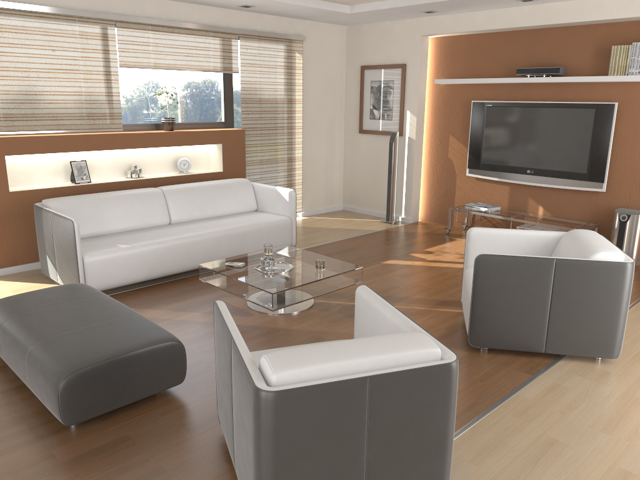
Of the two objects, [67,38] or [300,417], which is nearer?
[300,417]

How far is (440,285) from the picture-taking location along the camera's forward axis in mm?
4789

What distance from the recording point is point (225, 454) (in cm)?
249

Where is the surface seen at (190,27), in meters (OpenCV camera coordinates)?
(-1.37, -2.23, 5.83)

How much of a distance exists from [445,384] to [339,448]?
435 mm

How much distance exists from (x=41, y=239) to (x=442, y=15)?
4891 mm

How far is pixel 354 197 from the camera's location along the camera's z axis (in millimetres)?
7872

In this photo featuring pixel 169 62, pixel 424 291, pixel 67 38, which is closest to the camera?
pixel 424 291

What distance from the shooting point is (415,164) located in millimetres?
7058

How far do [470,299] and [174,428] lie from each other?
1929mm

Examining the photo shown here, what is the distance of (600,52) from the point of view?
5.51m

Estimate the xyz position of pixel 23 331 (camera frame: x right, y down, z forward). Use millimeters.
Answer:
(-1580, 488, 2953)

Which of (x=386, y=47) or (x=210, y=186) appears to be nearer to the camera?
(x=210, y=186)

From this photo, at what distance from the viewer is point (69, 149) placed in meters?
5.15

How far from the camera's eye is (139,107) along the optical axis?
5.90m

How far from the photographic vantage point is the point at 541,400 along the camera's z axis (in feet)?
9.74

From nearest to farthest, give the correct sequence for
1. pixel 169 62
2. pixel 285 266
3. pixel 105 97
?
pixel 285 266 < pixel 105 97 < pixel 169 62

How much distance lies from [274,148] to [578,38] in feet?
11.7

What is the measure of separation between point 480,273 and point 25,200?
13.1 ft

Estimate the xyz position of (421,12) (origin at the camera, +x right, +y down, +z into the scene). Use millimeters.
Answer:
(1146, -2563, 6254)

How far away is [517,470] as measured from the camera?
241 centimetres

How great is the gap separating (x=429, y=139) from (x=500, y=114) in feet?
3.49

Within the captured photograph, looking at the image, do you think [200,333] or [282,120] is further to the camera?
[282,120]
